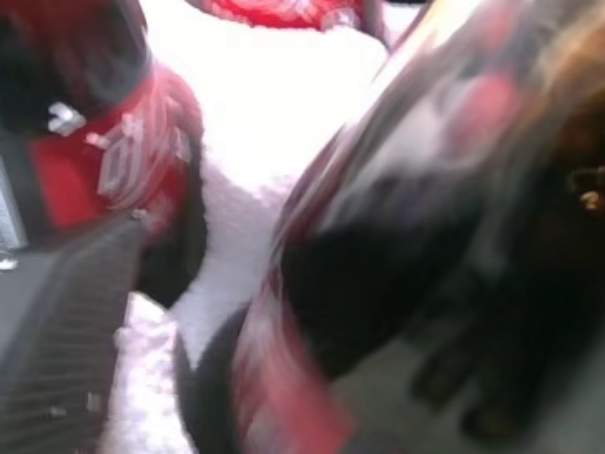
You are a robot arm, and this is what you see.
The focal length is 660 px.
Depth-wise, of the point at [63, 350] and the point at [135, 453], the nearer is the point at [63, 350].
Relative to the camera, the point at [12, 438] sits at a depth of 6.4 cm.
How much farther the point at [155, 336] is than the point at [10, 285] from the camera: 2.5 cm.
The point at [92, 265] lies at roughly 8.0 cm from the camera.
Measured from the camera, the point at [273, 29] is 17.0 cm away.
